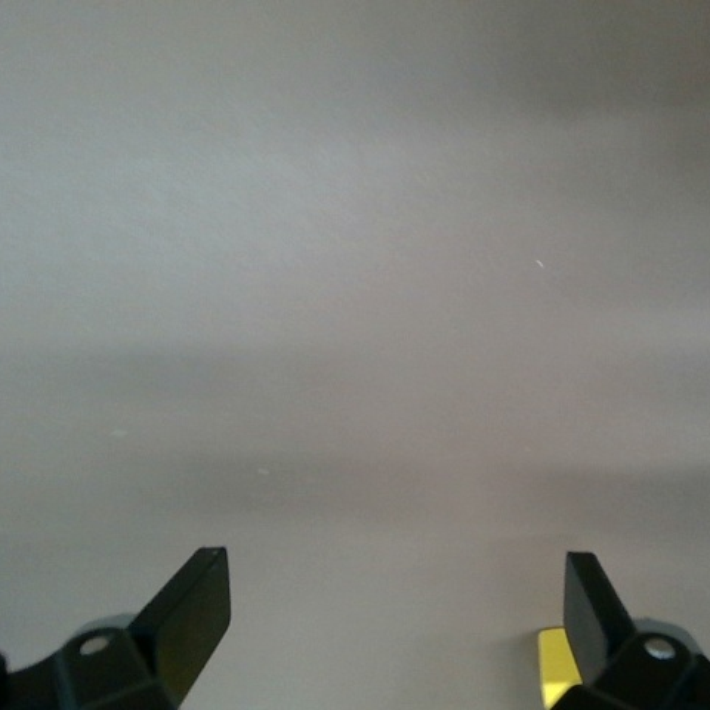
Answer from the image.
What lateral offset do the fingertips have to make up to be aligned with the yellow block near column 556, row 661? Measure in mm.
Right by 78 mm.

How far does the arm still need to advance before the fingertips are even with the yellow block near column 556, row 661? Measure in mm.
Roughly 144 mm.

Teleop check: in the wrist view, should I jog up or down to line up with the yellow block near column 556, row 661, and how far? Measure in mm.
Down by 131 mm.

